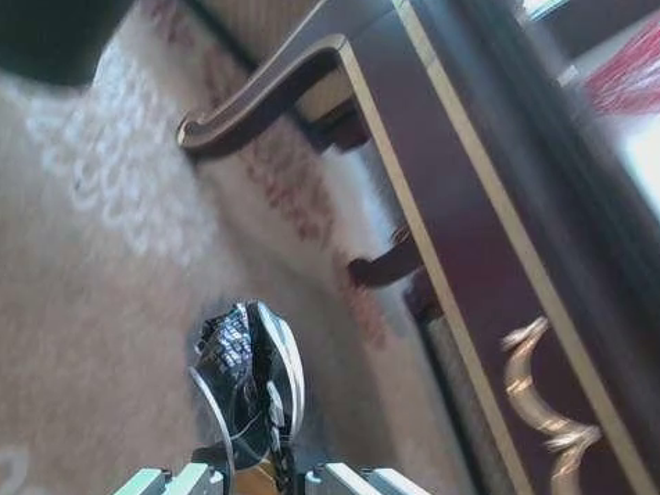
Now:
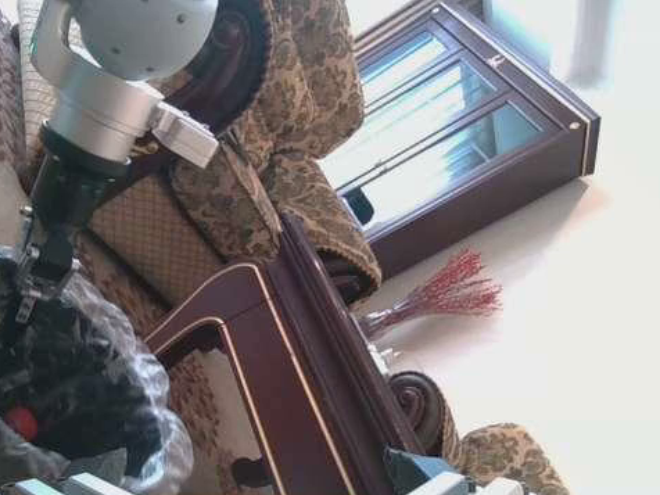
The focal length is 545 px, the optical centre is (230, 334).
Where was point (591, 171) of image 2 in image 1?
out of view
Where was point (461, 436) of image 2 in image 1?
hidden
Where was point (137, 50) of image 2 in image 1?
out of view
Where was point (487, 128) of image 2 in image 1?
out of view
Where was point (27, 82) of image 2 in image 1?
out of view
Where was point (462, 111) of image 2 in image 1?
out of view
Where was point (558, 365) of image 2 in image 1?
out of view
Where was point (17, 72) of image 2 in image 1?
out of view
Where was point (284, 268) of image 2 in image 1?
out of view
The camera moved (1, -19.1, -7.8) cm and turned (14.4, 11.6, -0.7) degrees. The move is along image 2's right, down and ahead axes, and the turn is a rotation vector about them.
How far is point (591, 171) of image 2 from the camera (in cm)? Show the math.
In image 1: out of view, so can't triangulate
Depth by eye ≈ 306.2 cm
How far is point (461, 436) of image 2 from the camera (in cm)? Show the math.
In image 1: hidden, so can't triangulate
Depth by eye ≈ 274.3 cm
